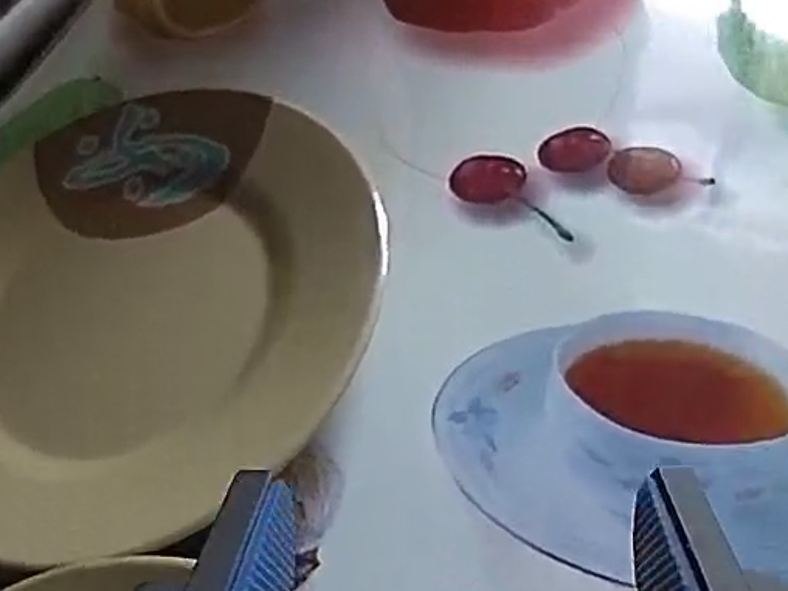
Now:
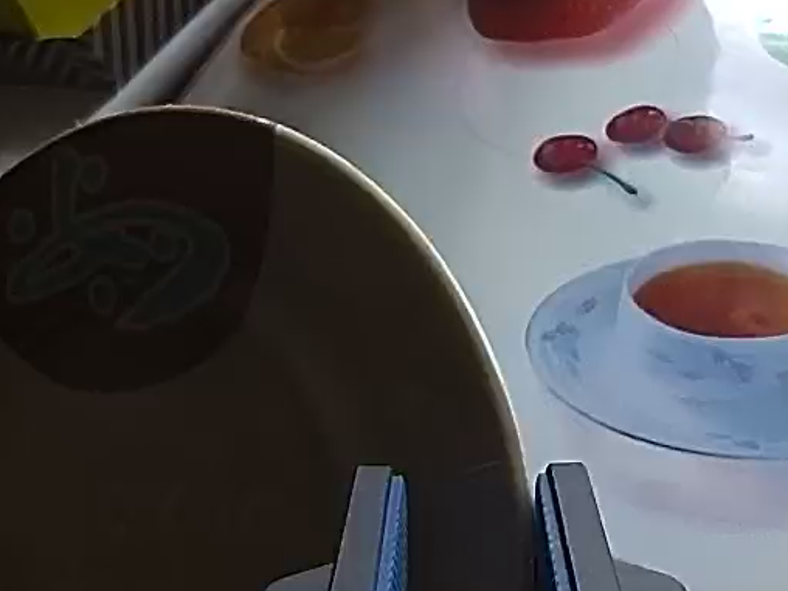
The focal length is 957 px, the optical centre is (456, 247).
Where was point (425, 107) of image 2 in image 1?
[322, 100]
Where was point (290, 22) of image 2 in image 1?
out of view
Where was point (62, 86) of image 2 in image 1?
out of view
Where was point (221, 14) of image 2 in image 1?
out of view
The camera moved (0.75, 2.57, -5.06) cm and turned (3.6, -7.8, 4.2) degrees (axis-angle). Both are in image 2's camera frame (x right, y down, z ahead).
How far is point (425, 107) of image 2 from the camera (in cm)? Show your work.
Match in image 1: (322, 100)
Lens distortion: small
With the camera's turn undone = (322, 100) rotated by (-3.6, 7.8, -4.2) degrees = (446, 168)
Disparity in y = 168 - 107 = 61 px
Pixels from centre = 168 - 247 = -79 px
Depth = (focal length * move down - pixels from centre * move ahead) / disparity = (957 * 2.57 - (-79) * (-5.06)) / 61 = (2459.49 - 399.74) / 61 = 2059.75 / 61 = 33.8 cm
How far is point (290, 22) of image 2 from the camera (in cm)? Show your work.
Match in image 1: out of view, so can't triangulate
Estimated depth: about 42.5 cm
